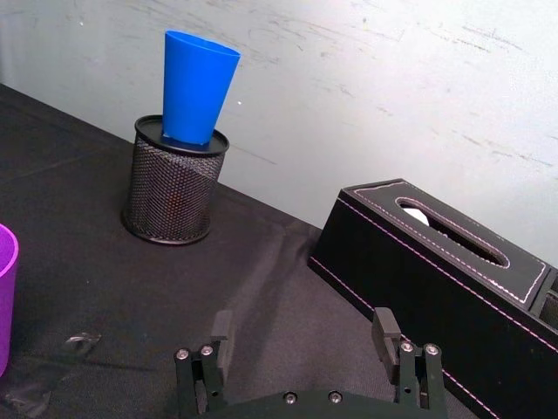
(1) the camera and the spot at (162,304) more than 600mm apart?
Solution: No
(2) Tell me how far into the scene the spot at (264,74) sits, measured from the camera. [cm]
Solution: 64.5cm
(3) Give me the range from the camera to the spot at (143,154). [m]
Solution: 0.292m
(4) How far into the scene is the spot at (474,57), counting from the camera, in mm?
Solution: 520mm
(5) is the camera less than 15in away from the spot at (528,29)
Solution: No
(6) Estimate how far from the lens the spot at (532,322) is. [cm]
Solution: 23.2cm
